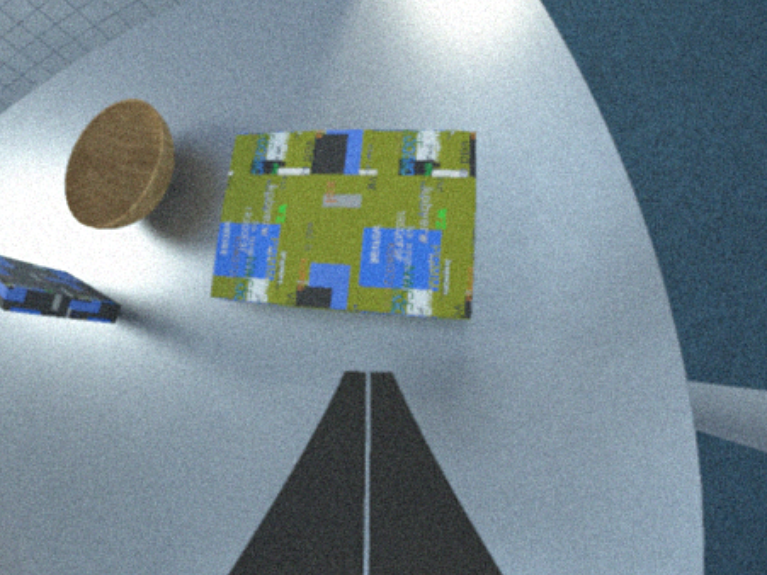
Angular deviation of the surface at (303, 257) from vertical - 90°
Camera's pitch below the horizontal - 79°
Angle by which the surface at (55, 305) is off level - 90°
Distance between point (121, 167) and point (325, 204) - 21 cm
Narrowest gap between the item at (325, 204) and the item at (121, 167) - 5 cm
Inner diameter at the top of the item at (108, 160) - 10 cm
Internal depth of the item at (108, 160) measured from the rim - 5 cm
